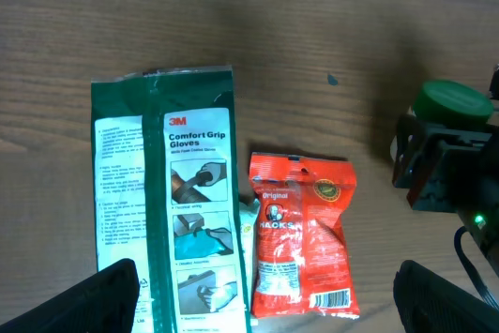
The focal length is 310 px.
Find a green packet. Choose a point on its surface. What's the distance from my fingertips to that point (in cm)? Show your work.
Where the fingertips would meet: at (262, 277), depth ≈ 9.5 cm
Green packet: at (167, 216), depth ≈ 26.7 cm
Ahead = object depth - fingertip depth = 26.7 - 9.5 = 17.2 cm
Right of the fingertips ≈ -8.5 cm
Down from the fingertips ≈ 0.7 cm
Straight-line distance = √(ahead² + right² + down²) = √(17.2² + (-8.5)² + 0.7²) = 19.2 cm
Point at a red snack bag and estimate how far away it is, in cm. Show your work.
Pixel: (303, 186)
Edges: (302, 157), (305, 311)
Apparent span = √((305 - 302)² + (311 - 157)²) = 154 px
Actual span ≈ 15.3 cm
Depth = focal length × actual span / apparent span = 310 × 15.3 / 154 = 30.8 cm
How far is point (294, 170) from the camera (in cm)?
30.8
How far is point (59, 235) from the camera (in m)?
0.281
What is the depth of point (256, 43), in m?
0.337
